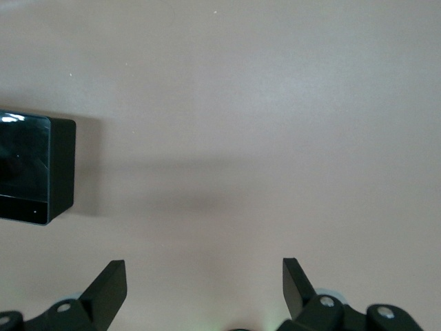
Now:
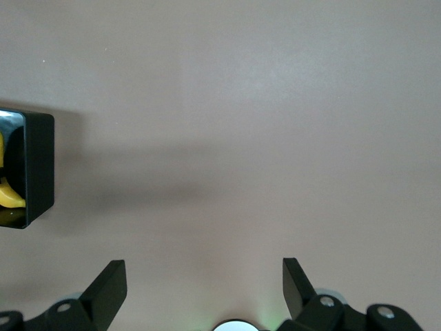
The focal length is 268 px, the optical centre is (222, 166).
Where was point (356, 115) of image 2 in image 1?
[364, 128]
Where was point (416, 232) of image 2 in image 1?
[428, 247]
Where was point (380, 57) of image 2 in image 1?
[388, 72]
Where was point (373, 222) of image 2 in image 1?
[382, 236]
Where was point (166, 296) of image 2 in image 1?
[174, 301]
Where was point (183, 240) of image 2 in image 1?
[192, 246]
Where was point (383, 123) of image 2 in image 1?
[391, 136]
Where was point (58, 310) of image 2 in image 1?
on the gripper
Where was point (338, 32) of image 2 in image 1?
[346, 49]
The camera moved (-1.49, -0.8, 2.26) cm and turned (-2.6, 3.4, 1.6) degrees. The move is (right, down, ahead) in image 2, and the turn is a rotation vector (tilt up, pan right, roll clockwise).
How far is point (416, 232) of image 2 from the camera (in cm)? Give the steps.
Match in image 1: (428, 247)
Lens distortion: small
Corrected for the turn = (428, 247) rotated by (2.6, -3.4, -1.6) degrees = (403, 226)
Parallax in x = 403 − 416 = -13 px
Pixels from centre = 403 − 222 = 181 px
Depth = (focal length × move right − pixels from centre × move ahead) ÷ parallax = (268 × (-1.49) − 181 × 2.26) ÷ (-13) = (-399.32 − 409.06) ÷ (-13) = -808.38 ÷ (-13) = 62.2 cm
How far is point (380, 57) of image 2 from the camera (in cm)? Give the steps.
Match in image 1: (388, 72)
Lens distortion: small
Corrected for the turn = (388, 72) rotated by (2.6, -3.4, -1.6) degrees = (367, 57)
Parallax in x = 367 − 380 = -13 px
Pixels from centre = 367 − 222 = 145 px
Depth = (focal length × move right − pixels from centre × move ahead) ÷ parallax = (268 × (-1.49) − 145 × 2.26) ÷ (-13) = (-399.32 − 327.7) ÷ (-13) = -727.02 ÷ (-13) = 55.9 cm
